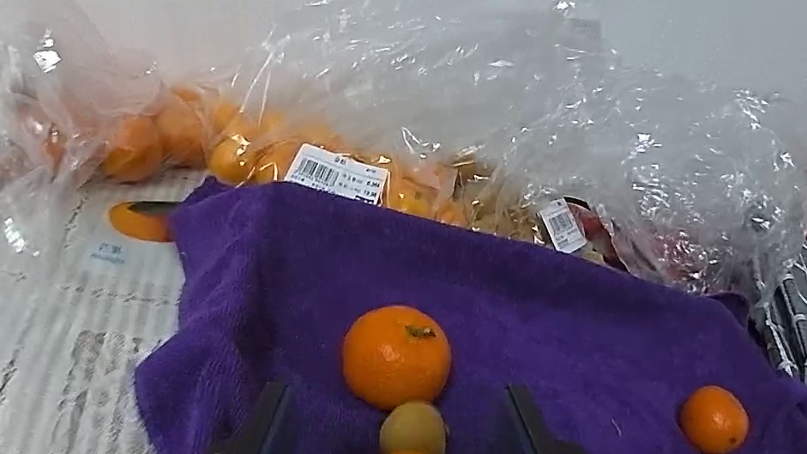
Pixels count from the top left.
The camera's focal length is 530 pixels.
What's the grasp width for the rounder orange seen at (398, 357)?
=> 0.041 metres.
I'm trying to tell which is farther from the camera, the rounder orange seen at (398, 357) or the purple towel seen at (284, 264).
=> The purple towel.
